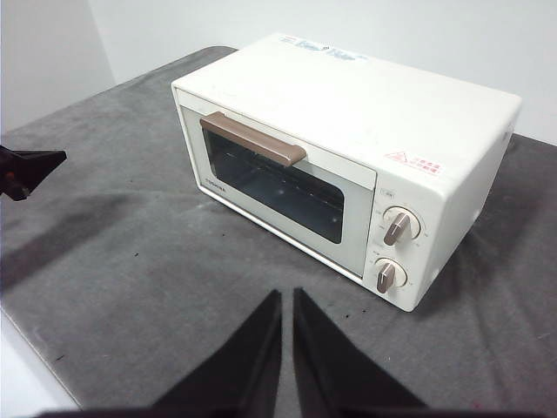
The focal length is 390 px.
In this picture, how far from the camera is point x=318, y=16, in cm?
That's 84.7 centimeters.
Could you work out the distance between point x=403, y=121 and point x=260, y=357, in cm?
It comes to 36.6 centimeters.
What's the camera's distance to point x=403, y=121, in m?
Depth: 0.403 meters.
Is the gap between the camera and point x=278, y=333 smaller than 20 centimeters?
yes
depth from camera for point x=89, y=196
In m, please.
Estimated at 0.650 meters.
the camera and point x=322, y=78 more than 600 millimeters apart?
no
